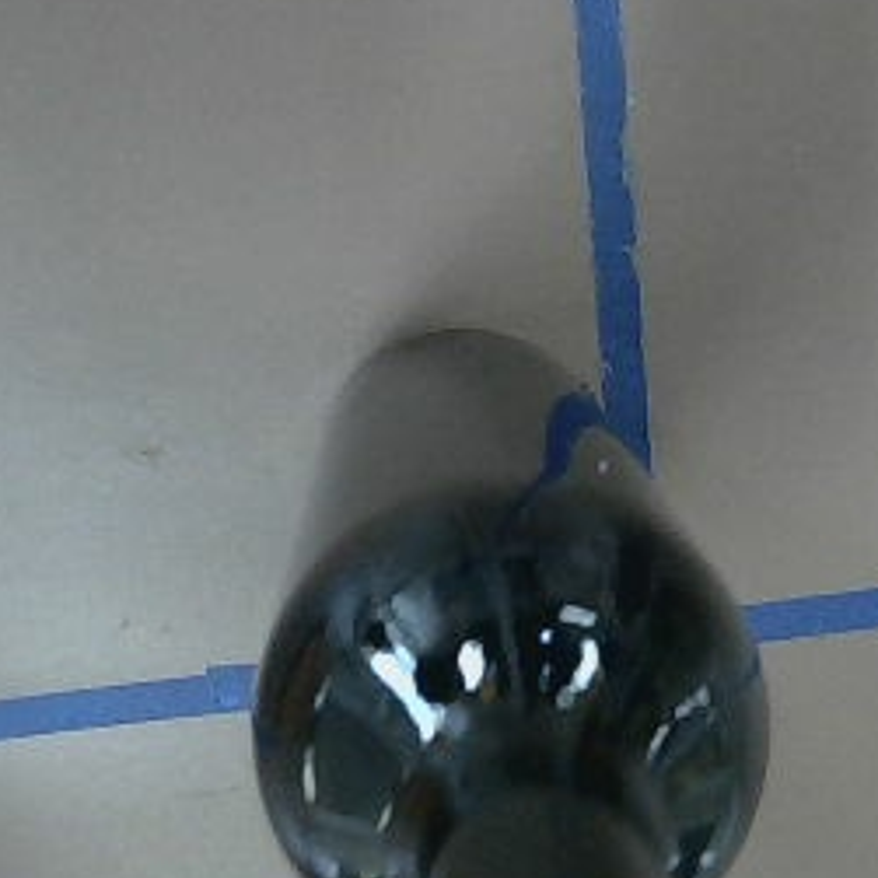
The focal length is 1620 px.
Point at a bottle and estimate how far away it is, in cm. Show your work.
Position in the image: (508, 687)
Edges: (278, 834), (743, 834)
Size in the image = 743 - 278 = 465 px
Real size ≈ 6.2 cm
Depth = focal length · real size / size in the image = 1620 · 6.2 / 465 = 21.6 cm
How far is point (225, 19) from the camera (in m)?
0.337
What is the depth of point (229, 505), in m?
0.368
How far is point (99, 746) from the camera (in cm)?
38.4
